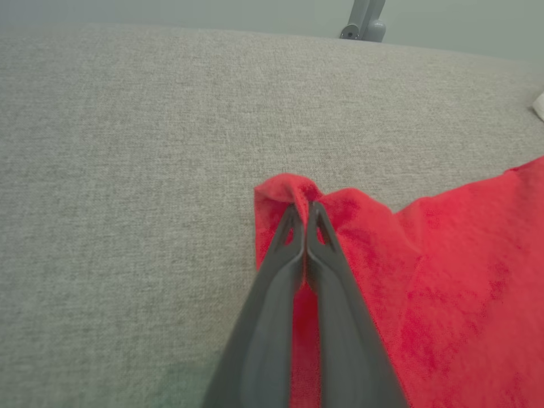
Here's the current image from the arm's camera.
> Is pixel [16, 30] nearer than 0.092 m to the camera or not?
no
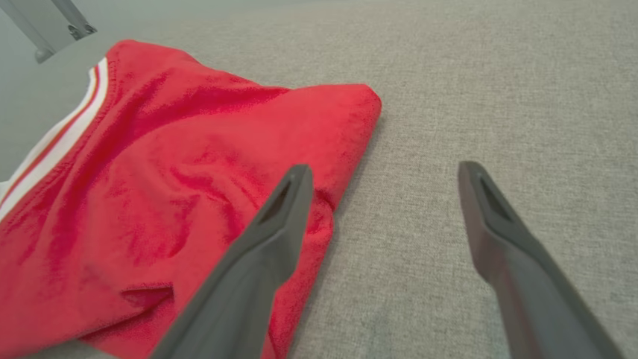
> Is pixel [61, 314] nearer than 0.26 m to the camera or not?
yes
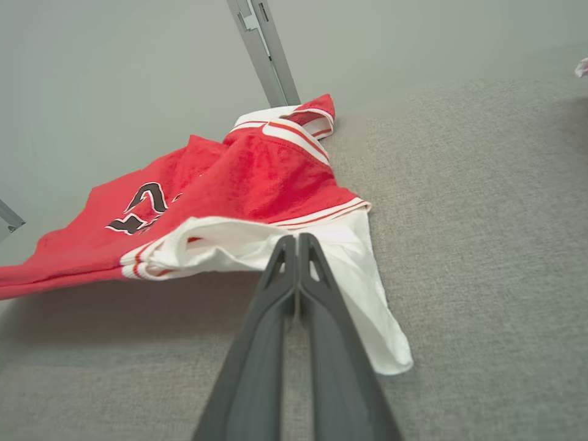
> Is pixel [482, 148] nearer than 0.4 m to the camera or not?
yes
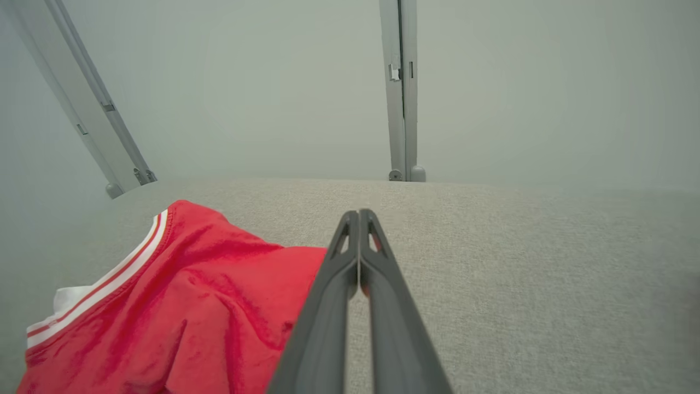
> Is pixel [64, 195] nearer than 2 m to the camera or not?
yes
